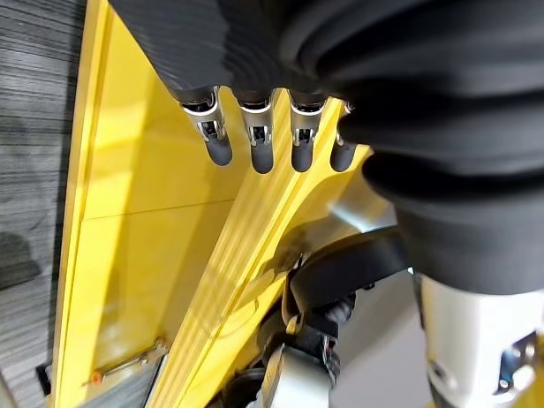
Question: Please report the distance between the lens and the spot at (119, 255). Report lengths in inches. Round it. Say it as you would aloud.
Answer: Twenty-five inches.

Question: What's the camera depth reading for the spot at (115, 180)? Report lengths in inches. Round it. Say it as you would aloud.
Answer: Twenty inches.

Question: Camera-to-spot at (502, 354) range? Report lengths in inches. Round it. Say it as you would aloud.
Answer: Three inches.

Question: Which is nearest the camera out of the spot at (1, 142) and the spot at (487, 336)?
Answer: The spot at (487, 336).

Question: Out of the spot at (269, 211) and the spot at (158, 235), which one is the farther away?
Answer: The spot at (158, 235).

